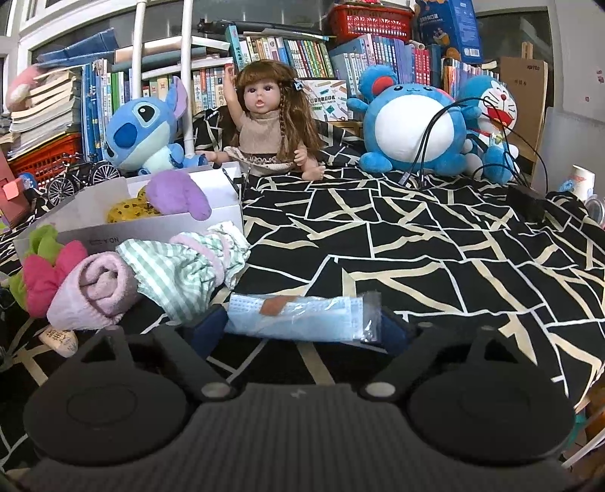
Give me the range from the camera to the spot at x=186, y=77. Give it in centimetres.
around 46.4 centimetres
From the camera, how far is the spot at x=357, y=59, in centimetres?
around 54.7 centimetres
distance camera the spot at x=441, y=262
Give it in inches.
around 8.8 inches
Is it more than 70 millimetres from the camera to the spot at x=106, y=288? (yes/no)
yes
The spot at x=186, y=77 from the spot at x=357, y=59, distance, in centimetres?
around 38.2 centimetres
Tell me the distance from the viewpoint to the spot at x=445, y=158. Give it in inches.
around 17.4 inches
